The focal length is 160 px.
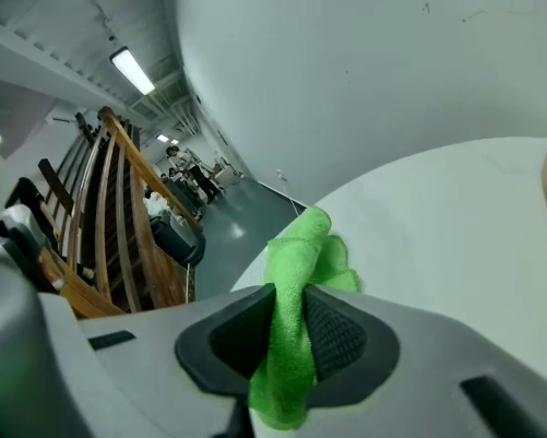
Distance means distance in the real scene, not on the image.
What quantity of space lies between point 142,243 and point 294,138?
5.113 ft

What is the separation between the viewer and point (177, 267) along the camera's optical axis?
162.5 cm

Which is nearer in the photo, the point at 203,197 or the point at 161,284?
the point at 161,284

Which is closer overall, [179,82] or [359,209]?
[359,209]

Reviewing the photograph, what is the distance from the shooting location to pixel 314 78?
412mm

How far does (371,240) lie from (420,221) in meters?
0.055

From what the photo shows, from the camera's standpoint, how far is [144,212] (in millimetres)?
1663

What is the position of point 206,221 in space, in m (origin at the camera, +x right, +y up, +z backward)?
(-1.236, -0.052, -2.973)

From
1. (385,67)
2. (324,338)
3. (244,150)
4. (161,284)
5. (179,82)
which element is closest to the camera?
(324,338)

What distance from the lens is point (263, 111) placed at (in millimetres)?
882

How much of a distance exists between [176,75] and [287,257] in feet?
11.537

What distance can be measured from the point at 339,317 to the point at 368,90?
489 millimetres

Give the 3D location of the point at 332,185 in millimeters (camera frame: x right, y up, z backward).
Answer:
(307, 175, -807)

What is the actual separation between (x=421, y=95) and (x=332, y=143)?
1.277 ft

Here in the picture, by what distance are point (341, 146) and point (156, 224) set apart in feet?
6.287

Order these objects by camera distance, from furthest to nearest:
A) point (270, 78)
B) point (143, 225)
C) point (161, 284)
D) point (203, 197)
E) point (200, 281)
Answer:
point (203, 197) → point (200, 281) → point (143, 225) → point (161, 284) → point (270, 78)

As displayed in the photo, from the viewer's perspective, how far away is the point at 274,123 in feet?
2.887

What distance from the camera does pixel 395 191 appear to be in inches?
6.74

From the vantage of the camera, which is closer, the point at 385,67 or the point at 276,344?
the point at 276,344

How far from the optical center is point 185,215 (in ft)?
7.364

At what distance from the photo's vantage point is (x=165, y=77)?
194.8 centimetres

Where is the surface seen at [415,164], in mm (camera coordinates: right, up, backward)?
(203, 75, -178)

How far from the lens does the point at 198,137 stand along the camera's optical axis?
11.900 ft
